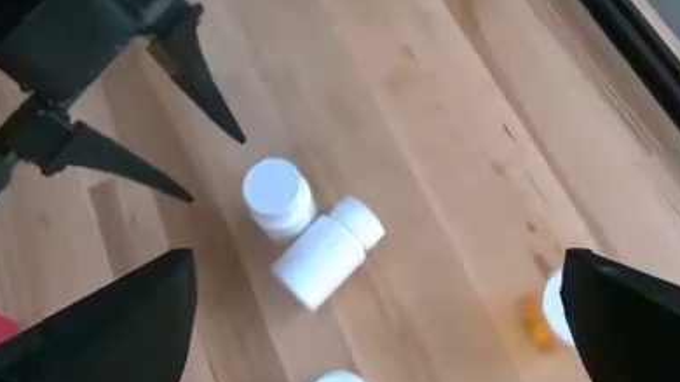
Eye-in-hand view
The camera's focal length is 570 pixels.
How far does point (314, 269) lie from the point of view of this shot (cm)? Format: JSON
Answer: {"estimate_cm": 34.7}
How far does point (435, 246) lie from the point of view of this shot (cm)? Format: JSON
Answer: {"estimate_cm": 38.6}
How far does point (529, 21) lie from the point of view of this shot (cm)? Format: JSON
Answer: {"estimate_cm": 43.9}
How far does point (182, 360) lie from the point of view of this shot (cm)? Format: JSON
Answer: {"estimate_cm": 9.8}
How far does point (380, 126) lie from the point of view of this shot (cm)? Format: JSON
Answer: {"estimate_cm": 41.9}
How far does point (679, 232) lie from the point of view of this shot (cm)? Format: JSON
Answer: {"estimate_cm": 37.5}
